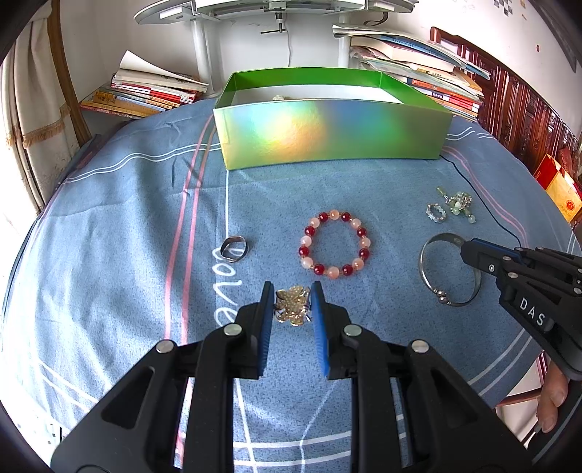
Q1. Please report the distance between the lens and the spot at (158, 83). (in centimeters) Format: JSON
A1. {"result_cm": 32.9}

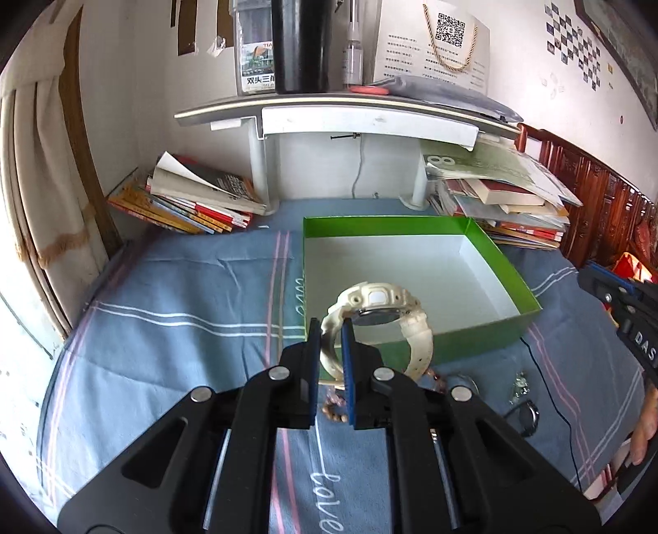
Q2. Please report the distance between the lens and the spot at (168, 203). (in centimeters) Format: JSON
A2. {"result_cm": 38.6}

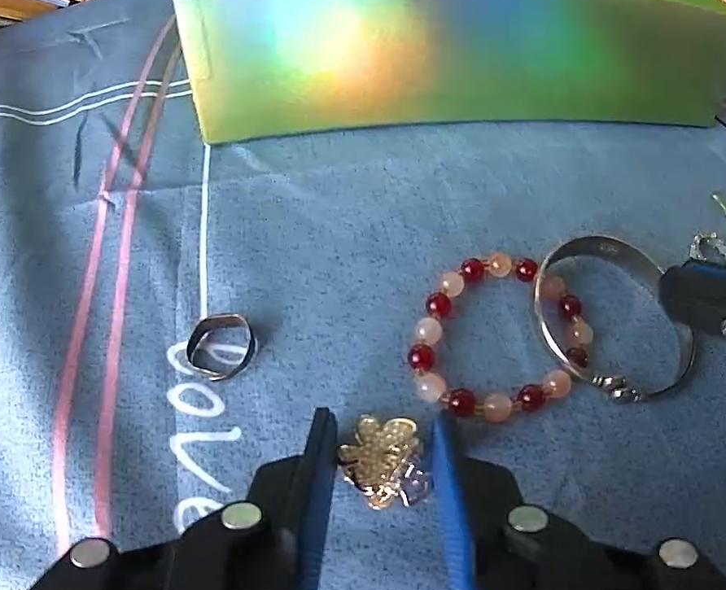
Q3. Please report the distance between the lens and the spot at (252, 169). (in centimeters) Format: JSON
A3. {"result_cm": 20.0}

